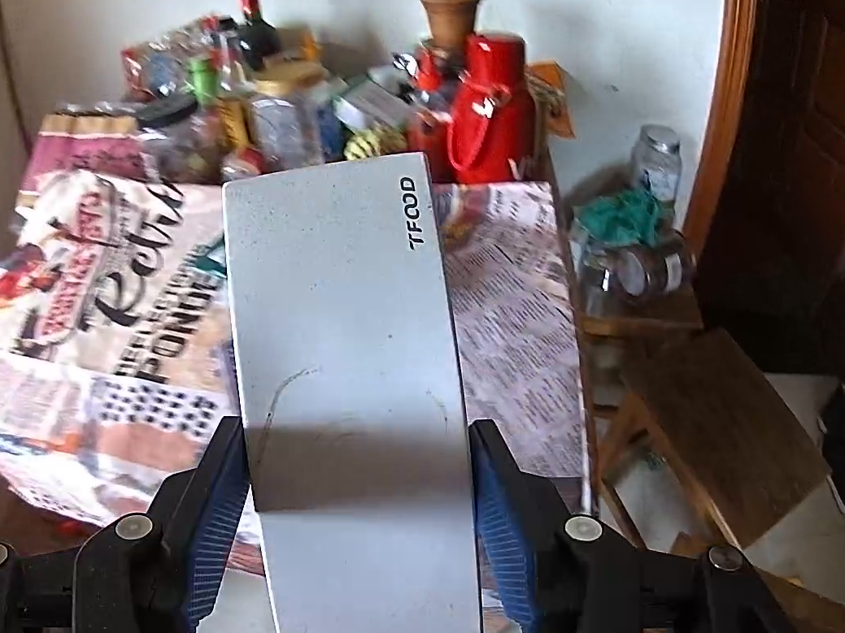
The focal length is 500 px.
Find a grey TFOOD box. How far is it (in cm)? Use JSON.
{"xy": [351, 388], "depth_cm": 10.6}
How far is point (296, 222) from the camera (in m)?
0.111
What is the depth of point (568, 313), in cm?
44.7
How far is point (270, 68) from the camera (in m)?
0.638
